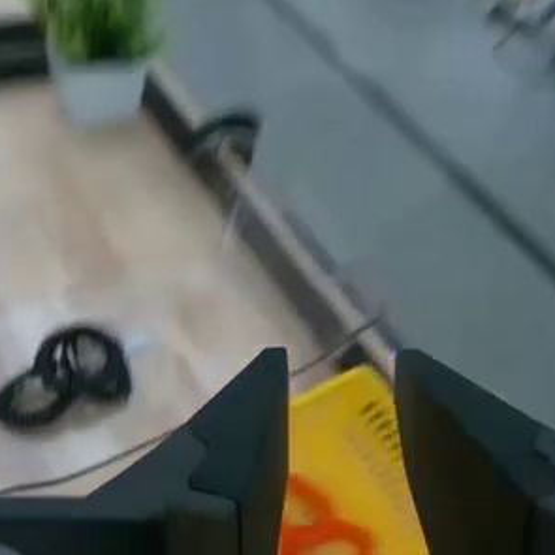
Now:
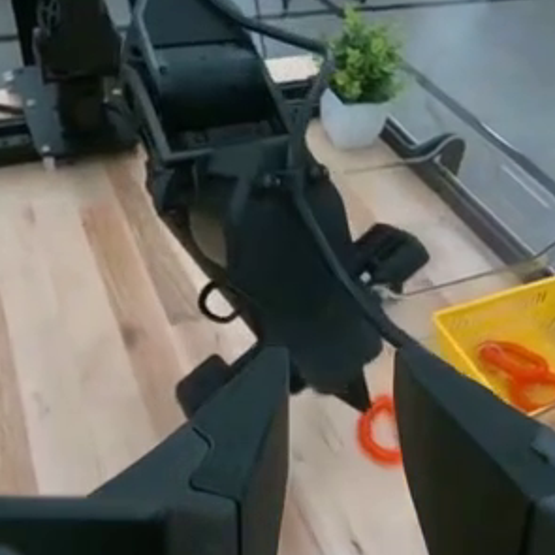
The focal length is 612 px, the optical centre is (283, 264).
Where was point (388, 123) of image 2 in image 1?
[155, 89]
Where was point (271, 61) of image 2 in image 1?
out of view
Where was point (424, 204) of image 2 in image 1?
[193, 221]
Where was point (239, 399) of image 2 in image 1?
on the gripper
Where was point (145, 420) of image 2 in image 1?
out of view
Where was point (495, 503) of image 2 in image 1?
on the gripper
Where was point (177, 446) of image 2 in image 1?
on the gripper
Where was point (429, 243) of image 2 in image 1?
[192, 290]
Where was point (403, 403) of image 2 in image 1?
on the gripper
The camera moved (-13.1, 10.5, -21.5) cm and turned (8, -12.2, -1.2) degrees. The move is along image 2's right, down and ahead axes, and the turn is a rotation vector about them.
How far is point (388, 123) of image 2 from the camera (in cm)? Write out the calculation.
In image 1: (155, 89)
Lens distortion: small
With the camera's turn undone = (155, 89) rotated by (-8, 12.2, 1.2) degrees = (292, 180)
Disparity in x = 292 - 388 = -96 px
Pixels from centre = 292 - 283 = 9 px
Depth = (focal length × move right - pixels from centre × move ahead) / disparity = (612 × (-13.1) - 9 × (-21.5)) / (-96) = (-8017.2 - (-193.5)) / (-96) = -7823.7 / (-96) = 81.5 cm
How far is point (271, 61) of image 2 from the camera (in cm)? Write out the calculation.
In image 1: out of view, so can't triangulate
Depth by eye ≈ 93.4 cm
